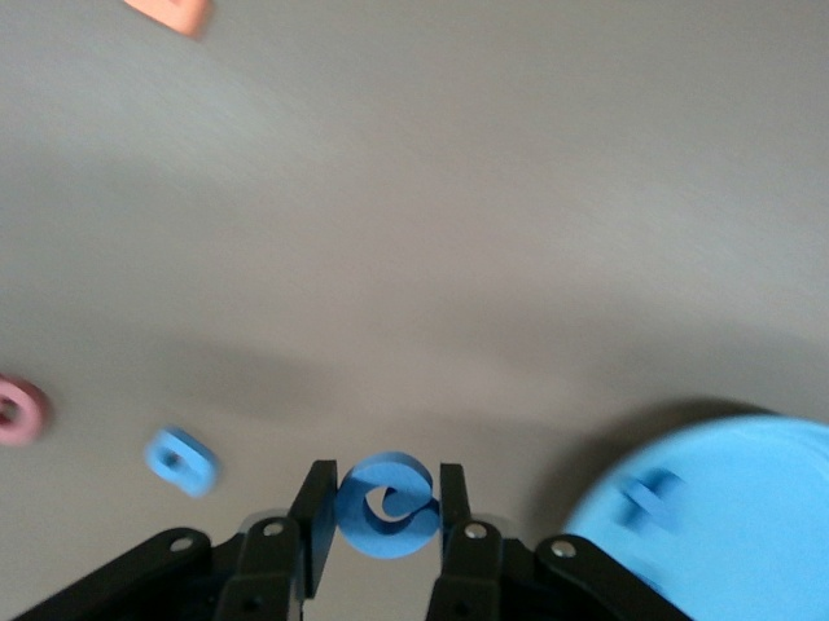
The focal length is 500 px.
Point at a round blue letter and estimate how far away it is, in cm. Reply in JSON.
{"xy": [385, 506], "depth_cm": 15.1}
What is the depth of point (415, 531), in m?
0.151
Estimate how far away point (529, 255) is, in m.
0.245
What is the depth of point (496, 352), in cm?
25.4
